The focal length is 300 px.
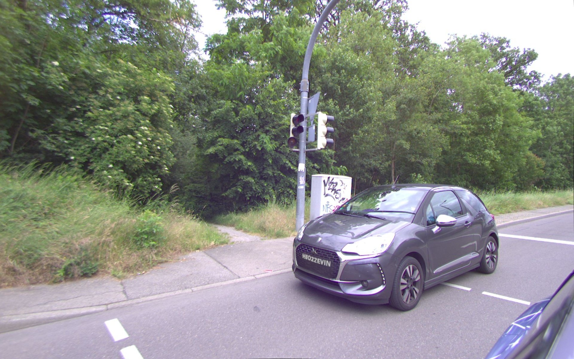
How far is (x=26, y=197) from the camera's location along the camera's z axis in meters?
4.71

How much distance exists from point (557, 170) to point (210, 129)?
37953 millimetres

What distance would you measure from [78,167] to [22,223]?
520 centimetres

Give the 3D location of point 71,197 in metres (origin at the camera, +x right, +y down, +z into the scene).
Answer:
(-4.00, 0.38, 5.60)

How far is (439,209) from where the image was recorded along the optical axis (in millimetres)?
4531

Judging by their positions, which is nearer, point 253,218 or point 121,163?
point 121,163

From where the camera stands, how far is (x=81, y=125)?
24.8ft

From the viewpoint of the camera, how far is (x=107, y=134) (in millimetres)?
7290

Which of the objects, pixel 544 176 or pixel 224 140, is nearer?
pixel 224 140

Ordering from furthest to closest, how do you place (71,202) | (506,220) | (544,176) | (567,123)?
(567,123) → (544,176) → (506,220) → (71,202)

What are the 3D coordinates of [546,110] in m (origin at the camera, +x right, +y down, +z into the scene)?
(29.30, -6.97, 32.98)

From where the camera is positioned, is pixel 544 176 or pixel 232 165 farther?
pixel 544 176

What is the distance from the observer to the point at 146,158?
24.2 feet

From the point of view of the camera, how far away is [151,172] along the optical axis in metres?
8.16

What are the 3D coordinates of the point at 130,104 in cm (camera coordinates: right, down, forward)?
(-425, -192, 824)

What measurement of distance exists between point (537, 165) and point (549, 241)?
27.0m

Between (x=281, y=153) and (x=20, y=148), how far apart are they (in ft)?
24.9

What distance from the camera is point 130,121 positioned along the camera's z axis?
24.2 feet

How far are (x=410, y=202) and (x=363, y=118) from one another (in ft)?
27.3

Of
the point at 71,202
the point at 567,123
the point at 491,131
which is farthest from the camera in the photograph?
the point at 567,123

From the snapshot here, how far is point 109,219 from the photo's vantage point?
491 cm

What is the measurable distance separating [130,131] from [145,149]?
641 mm

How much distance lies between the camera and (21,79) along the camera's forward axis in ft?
21.2
